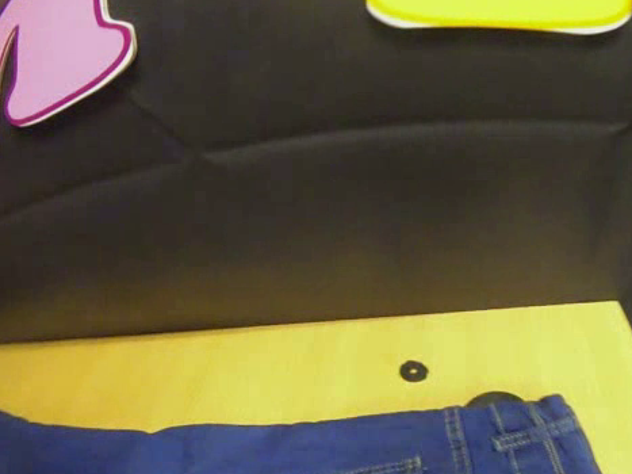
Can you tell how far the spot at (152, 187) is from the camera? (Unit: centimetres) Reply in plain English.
The estimated depth of the spot at (152, 187) from the camera is 37.9 centimeters.

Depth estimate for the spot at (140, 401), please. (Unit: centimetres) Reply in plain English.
Measured from the camera, the spot at (140, 401) is 41.9 centimeters away.

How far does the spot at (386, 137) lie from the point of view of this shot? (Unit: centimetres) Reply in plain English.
The spot at (386, 137) sits 30.8 centimeters from the camera.

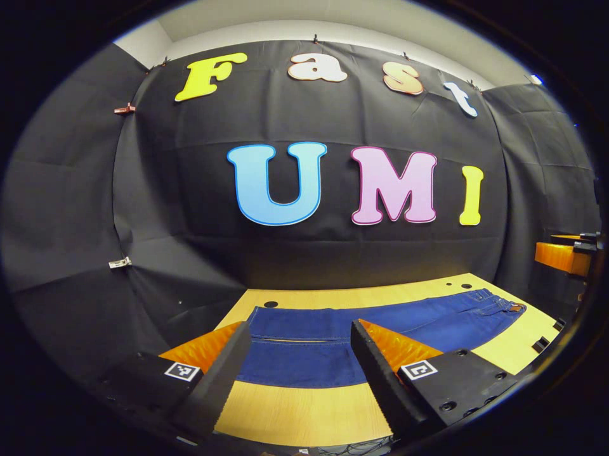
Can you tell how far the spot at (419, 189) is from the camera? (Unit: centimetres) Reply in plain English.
The estimated depth of the spot at (419, 189) from the camera is 66.6 centimeters.

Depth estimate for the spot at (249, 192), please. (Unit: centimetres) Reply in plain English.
Measured from the camera, the spot at (249, 192) is 66.5 centimeters away.

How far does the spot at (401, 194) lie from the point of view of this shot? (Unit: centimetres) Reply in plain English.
The spot at (401, 194) sits 67.1 centimeters from the camera.

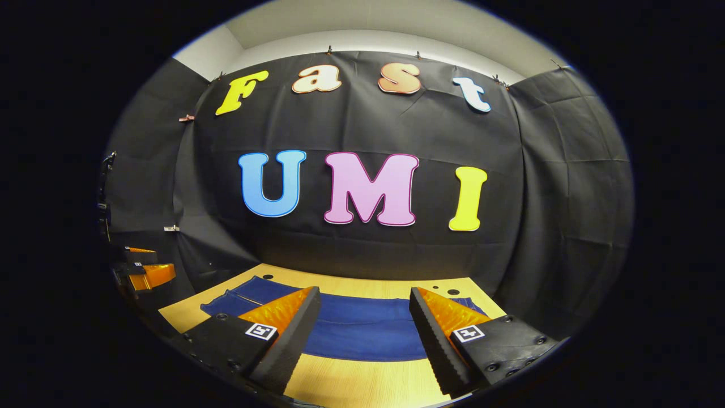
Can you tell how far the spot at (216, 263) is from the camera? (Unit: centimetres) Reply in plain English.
The estimated depth of the spot at (216, 263) from the camera is 70.4 centimeters.

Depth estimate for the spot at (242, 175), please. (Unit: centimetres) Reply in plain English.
Measured from the camera, the spot at (242, 175) is 68.9 centimeters away.

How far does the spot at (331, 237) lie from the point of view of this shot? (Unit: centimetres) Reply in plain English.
The spot at (331, 237) sits 75.7 centimeters from the camera.

